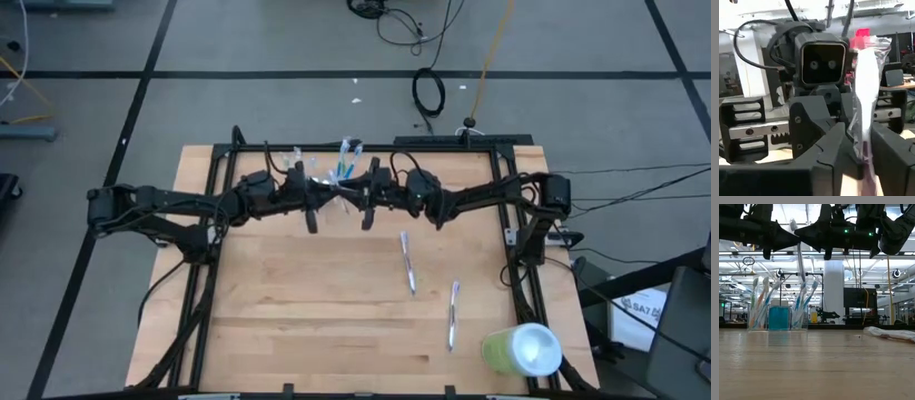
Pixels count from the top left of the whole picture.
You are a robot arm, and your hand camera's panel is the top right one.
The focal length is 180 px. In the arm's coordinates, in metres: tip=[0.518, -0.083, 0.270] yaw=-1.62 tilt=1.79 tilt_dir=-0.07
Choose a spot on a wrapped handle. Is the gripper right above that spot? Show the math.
Wrapped handle: at (862, 122)
Going straight down, the gripper lands at: (857, 128)
Offset right in the image ≈ 0.003 m
Offset up in the image ≈ -0.006 m, ignoring height (the point only appears above the landing spot because of the viewpoint)
Image right, in the arm's axes = (cos(yaw), sin(yaw)) = (cos(-1.62), sin(-1.62)) = (-0.049, -0.999)
Image up, in the arm's axes = (-sin(yaw), cos(yaw)) = (0.999, -0.049)
Move = offset right * image right + offset up * image up = 0.003 * (-0.049, -0.999) + (-0.006) * (0.999, -0.049) = (-0.006, -0.003) m
New position = tip + move = (0.518, -0.083) + (-0.006, -0.003) = (0.512, -0.086) m
Length of the move = sqrt((-0.006)^2 + (-0.003)^2) = 0.007 m
Lined up (within 0.02 m)? 0.007 < 0.02, so yes
